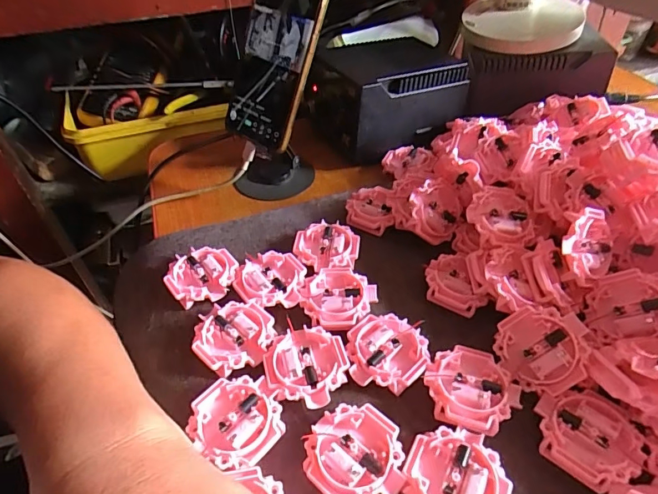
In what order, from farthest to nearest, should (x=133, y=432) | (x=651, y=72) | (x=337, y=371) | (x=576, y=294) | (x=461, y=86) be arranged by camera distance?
1. (x=651, y=72)
2. (x=461, y=86)
3. (x=576, y=294)
4. (x=337, y=371)
5. (x=133, y=432)

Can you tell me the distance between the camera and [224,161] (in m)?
0.475

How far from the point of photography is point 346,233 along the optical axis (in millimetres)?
364

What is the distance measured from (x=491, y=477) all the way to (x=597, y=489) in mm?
58

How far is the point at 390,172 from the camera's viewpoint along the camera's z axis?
0.449 metres

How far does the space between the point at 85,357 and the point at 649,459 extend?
309 mm

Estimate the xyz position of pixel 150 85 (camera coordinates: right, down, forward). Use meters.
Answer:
(-0.229, -0.207, 0.560)

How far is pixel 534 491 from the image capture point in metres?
0.239

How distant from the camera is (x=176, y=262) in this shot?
0.339 metres

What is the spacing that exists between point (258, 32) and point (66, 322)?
0.278 metres

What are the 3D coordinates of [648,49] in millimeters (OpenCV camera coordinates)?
(608, -375, 832)

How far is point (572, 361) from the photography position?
26.3 cm

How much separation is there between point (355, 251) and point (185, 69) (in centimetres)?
43.6

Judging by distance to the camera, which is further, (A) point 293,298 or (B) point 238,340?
(A) point 293,298

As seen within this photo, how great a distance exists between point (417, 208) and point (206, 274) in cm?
17.4

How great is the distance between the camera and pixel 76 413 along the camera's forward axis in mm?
198

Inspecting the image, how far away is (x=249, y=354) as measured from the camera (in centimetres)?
28.7

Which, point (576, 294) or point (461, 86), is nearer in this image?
point (576, 294)

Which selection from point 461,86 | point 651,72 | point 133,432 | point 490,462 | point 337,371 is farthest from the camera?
point 651,72

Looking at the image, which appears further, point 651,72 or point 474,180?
point 651,72

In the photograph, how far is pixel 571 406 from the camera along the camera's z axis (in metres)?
0.257

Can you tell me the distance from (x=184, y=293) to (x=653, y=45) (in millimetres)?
983

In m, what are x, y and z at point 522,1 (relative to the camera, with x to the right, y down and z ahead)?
(0.223, -0.283, 0.504)
